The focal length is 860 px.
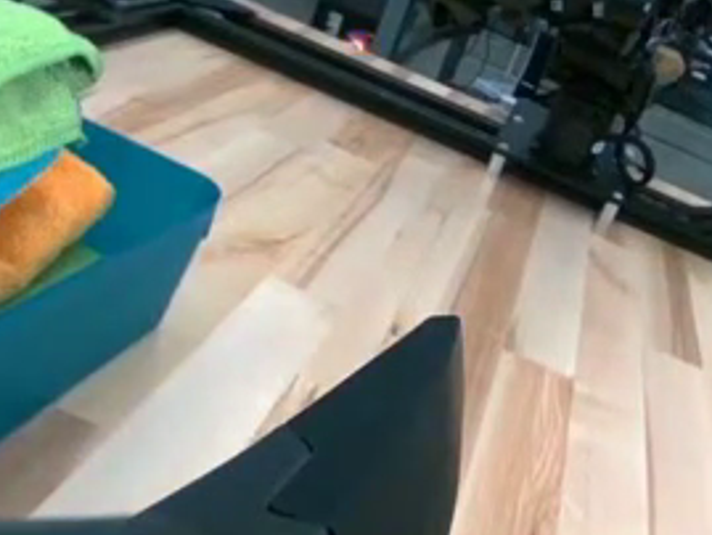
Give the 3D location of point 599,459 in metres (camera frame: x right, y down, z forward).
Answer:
(0.121, 0.096, 0.419)

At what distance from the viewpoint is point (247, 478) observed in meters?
0.068

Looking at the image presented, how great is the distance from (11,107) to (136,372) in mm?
117

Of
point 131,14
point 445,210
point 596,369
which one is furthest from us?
point 131,14

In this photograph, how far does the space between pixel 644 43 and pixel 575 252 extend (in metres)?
0.177

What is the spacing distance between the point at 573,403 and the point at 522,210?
25.6 cm

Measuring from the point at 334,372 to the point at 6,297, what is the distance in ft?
0.465

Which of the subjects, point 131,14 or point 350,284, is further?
point 131,14

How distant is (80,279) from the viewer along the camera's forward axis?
30.5cm

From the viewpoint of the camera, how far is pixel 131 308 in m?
0.364

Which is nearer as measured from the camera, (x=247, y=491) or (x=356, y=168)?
(x=247, y=491)

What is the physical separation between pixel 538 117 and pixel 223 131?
28.4 centimetres

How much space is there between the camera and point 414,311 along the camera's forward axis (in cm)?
48.6

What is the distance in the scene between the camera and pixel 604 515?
0.383 meters

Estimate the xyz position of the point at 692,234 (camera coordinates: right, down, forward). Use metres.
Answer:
(0.297, -0.028, 0.723)

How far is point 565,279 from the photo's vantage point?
0.586m

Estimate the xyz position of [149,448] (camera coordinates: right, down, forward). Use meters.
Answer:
(-0.074, 0.066, 0.341)

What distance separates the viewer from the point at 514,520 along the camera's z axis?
36.3cm

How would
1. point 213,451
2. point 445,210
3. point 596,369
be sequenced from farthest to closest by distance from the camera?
point 445,210, point 596,369, point 213,451

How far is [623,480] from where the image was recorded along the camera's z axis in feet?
1.340

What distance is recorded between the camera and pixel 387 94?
2.571 ft

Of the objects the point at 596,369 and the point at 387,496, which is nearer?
the point at 387,496

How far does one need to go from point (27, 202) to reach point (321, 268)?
17.5cm
